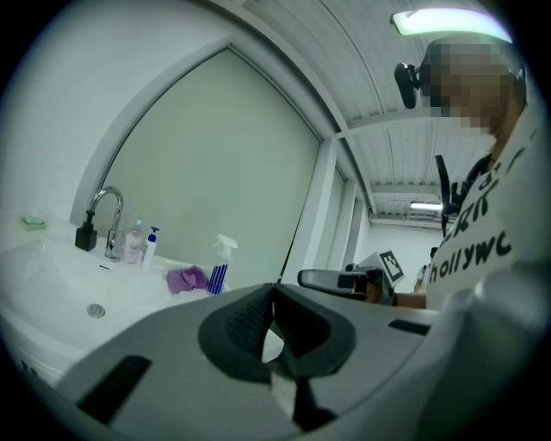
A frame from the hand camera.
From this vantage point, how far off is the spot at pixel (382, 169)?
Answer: approximately 1.90 m
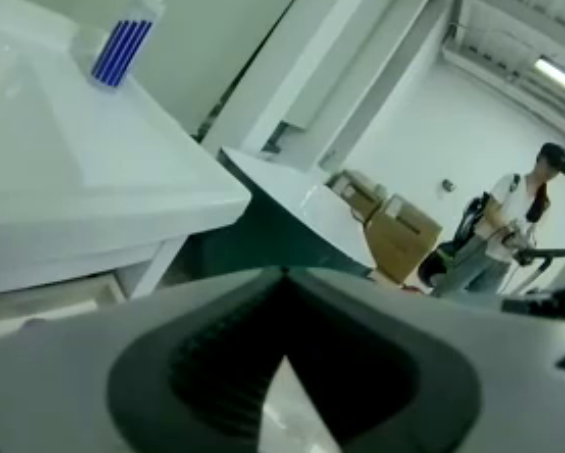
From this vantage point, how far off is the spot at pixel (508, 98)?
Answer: approximately 3.24 m
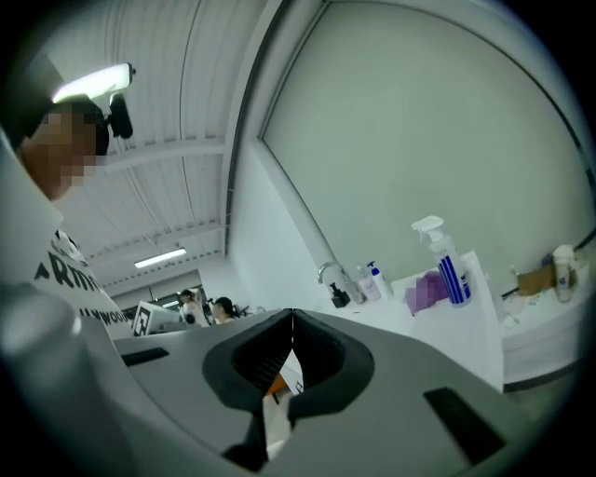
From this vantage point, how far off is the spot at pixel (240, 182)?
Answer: approximately 1.74 m
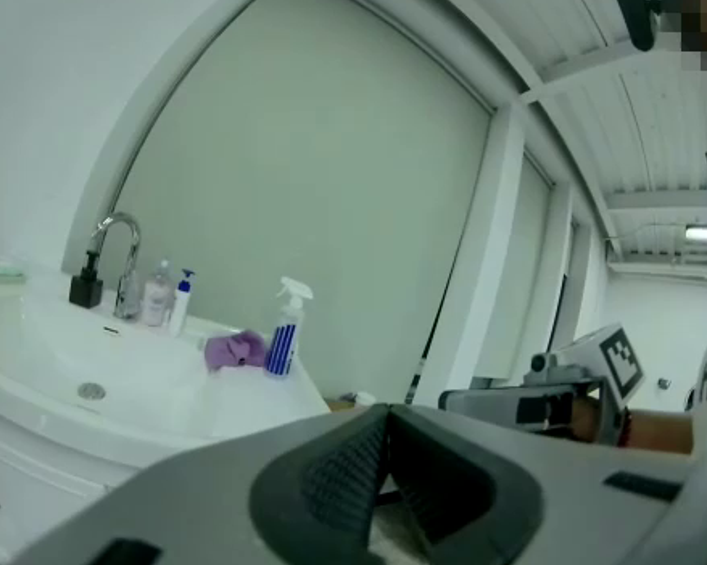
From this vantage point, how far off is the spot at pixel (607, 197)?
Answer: approximately 1.66 m
